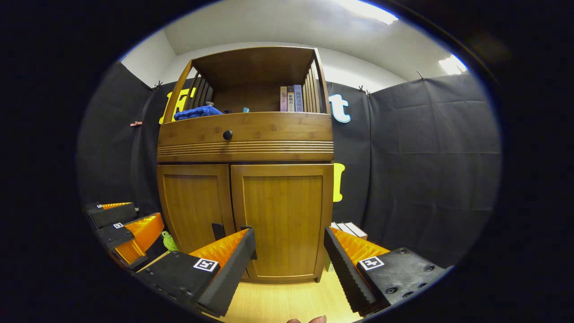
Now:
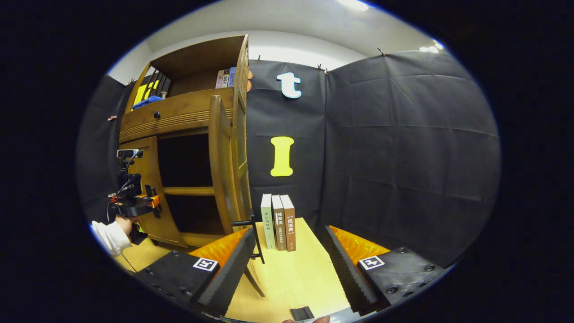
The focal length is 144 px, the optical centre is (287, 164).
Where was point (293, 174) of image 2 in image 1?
[342, 200]
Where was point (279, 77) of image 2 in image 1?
[329, 99]
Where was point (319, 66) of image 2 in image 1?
[361, 88]
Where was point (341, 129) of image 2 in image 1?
[388, 155]
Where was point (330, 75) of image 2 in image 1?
[372, 98]
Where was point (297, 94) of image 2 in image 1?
[347, 118]
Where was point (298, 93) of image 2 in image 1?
[348, 117]
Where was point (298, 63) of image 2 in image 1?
[341, 84]
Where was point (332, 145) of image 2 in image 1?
[378, 170]
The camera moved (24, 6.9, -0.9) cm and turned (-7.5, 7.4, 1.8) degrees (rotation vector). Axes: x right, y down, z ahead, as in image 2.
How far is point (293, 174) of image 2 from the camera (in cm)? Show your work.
Match in image 1: (342, 200)
Lens distortion: too large to triangulate
Estimated depth ~ 108.7 cm
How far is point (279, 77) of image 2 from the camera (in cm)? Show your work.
Match in image 1: (329, 99)
Lens distortion: too large to triangulate
Estimated depth ~ 93.5 cm
